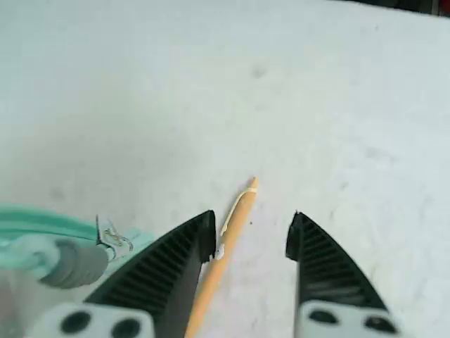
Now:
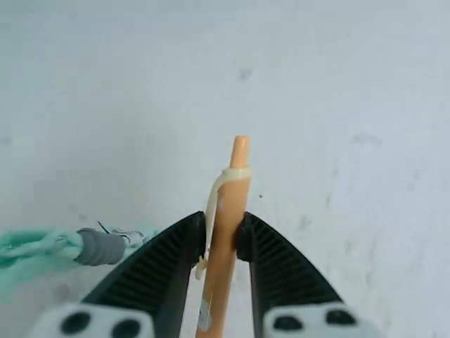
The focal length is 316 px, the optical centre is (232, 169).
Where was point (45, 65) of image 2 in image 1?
[44, 42]
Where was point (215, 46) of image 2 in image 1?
[224, 49]
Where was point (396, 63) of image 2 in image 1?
[404, 90]
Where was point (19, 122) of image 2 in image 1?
[7, 97]
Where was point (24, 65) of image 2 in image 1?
[22, 40]
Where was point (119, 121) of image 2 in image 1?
[114, 110]
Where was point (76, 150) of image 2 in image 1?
[63, 134]
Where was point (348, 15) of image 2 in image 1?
[361, 37]
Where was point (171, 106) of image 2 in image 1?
[171, 102]
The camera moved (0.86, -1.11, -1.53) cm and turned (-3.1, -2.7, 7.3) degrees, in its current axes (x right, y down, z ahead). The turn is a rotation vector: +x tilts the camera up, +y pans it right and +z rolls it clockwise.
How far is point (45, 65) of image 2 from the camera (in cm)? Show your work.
In image 1: (44, 42)
Lens distortion: small
Without the rotation = (44, 42) rotated by (3.1, 2.7, -7.3) degrees = (45, 50)
Shift in y = 50 - 65 = -15 px
Pixels from centre = 50 - 169 = -119 px
Depth = (focal length × move down - pixels from centre × move ahead) / shift = (316 × (-1.11) - (-119) × (-1.53)) / (-15) = (-350.76 - 182.07) / (-15) = -532.83 / (-15) = 35.5 cm
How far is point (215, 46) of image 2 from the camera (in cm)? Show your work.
In image 1: (224, 49)
Lens distortion: small
Without the rotation = (224, 49) rotated by (3.1, 2.7, -7.3) degrees = (222, 30)
Shift in y = 30 - 46 = -16 px
Pixels from centre = 30 - 169 = -139 px
Depth = (focal length × move down - pixels from centre × move ahead) / shift = (316 × (-1.11) - (-139) × (-1.53)) / (-16) = (-350.76 - 212.67) / (-16) = -563.43 / (-16) = 35.2 cm
